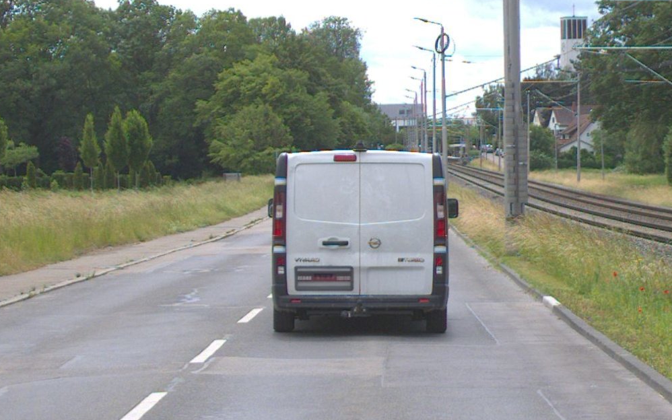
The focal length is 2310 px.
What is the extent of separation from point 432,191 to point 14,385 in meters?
5.58

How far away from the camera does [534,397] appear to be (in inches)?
678

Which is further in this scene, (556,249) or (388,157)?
(556,249)

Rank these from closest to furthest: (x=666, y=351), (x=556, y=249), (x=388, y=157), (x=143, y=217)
(x=666, y=351) < (x=388, y=157) < (x=556, y=249) < (x=143, y=217)

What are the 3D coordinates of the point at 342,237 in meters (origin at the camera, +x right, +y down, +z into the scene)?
(0.06, 0.27, 23.07)

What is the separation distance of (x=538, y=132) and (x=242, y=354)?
1010 inches

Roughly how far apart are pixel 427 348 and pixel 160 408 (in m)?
6.41

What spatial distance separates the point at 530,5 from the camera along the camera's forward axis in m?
46.7

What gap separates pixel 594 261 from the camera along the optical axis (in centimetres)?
3351

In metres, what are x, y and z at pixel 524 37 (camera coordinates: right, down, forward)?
(3.80, -3.47, 46.55)

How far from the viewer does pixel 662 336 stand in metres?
22.6

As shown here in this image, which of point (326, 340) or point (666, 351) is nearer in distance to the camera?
point (666, 351)

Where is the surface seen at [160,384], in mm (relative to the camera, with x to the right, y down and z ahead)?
(-1388, 1375, 18348)

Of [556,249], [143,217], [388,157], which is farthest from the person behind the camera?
[143,217]

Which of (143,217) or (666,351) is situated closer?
(666,351)

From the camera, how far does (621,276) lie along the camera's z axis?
1222 inches

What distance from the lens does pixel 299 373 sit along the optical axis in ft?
62.9

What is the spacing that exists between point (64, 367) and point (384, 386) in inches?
143

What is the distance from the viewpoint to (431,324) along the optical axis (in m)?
23.7

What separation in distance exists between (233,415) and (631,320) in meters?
10.4

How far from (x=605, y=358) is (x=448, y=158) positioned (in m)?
3.26

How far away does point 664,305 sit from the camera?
26.1 m

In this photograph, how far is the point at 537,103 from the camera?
46.6 metres
